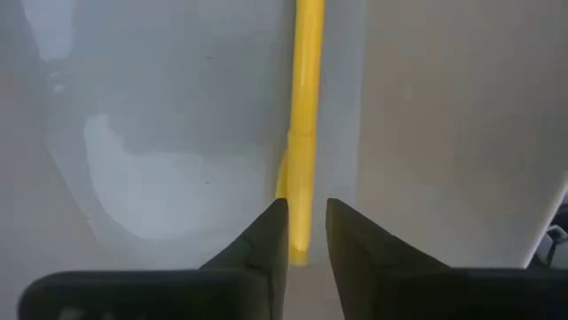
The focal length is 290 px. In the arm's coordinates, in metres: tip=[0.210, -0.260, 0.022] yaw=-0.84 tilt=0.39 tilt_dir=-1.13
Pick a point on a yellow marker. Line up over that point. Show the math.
Yellow marker: pixel (296, 172)
Spot straight below the gripper: (295, 192)
Gap right in the picture ≈ 0.001 m
Gap up in the picture ≈ 0.009 m
Picture right, in the arm's axes = (cos(yaw), sin(yaw)) = (cos(-0.84), sin(-0.84)) = (0.667, -0.745)
Picture up, in the arm's axes = (-sin(yaw), cos(yaw)) = (0.745, 0.667)
Move = gap right * picture right + gap up * picture up = 0.001 * (0.667, -0.745) + 0.009 * (0.745, 0.667) = (0.007, 0.005) m
Goal = tip + move = (0.210, -0.260) + (0.007, 0.005) = (0.217, -0.255) m
Length of the move = sqrt(0.007^2 + 0.005^2) = 0.009 m
Already lined up (within 0.02 m)? 0.009 < 0.02, so yes
